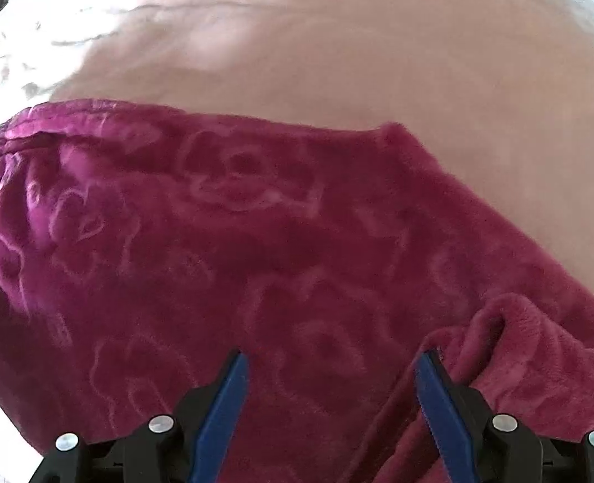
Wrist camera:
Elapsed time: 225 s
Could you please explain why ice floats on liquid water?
Ice floats because it is less dense than liquid water.
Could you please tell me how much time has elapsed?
225 seconds
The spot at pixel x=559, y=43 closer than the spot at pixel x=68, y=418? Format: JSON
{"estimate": false}
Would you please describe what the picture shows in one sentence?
A dark pink, velvety cloth with a raised floral pattern lies partly bunched up on a beige surface, with two blue-padded gripper fingers in front of it.
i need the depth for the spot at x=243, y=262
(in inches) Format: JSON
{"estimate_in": 8.7}
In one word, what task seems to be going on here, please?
Folding
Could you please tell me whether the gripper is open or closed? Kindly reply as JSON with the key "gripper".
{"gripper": "open"}
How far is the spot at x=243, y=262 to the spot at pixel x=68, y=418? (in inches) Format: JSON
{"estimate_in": 7.8}
